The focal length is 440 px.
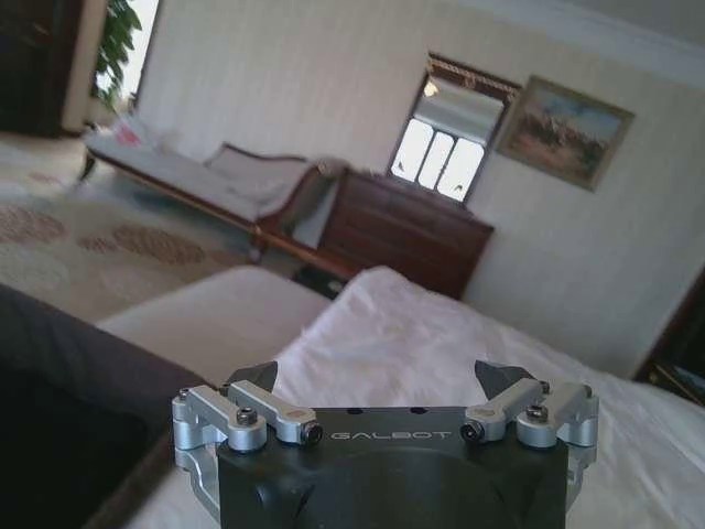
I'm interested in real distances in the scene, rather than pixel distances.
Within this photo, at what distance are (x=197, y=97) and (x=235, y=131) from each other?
45.2cm

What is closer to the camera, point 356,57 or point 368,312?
point 368,312

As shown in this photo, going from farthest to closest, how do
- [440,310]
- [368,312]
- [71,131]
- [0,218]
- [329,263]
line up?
[71,131] → [0,218] → [329,263] → [440,310] → [368,312]

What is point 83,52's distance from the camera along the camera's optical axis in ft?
13.48

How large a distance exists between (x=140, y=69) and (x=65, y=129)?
112.0 cm

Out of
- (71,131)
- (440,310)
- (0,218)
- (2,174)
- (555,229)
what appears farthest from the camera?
(71,131)

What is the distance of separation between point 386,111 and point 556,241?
1.72m

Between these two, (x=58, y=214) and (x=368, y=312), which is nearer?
(x=368, y=312)

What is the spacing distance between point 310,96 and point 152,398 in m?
3.40

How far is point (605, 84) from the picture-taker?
3.16 metres

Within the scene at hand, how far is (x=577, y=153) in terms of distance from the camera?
10.766ft

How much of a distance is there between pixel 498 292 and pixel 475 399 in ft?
9.22

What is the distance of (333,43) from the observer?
11.446 feet

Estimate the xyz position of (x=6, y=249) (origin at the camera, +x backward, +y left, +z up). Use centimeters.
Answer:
(-204.2, 165.3, 9.9)

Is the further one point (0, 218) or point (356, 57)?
point (356, 57)

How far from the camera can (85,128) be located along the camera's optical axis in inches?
182.00

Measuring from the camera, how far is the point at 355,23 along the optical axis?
11.251 ft

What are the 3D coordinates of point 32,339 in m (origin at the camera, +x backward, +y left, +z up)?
(-0.642, 0.480, -0.104)

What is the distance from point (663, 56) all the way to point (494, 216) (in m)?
1.58

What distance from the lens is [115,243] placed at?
8.459 ft

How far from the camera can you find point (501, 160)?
341.0 centimetres

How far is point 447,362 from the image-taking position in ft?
3.69

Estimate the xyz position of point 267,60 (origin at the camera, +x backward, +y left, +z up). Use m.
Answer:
(-3.618, 0.730, 1.764)
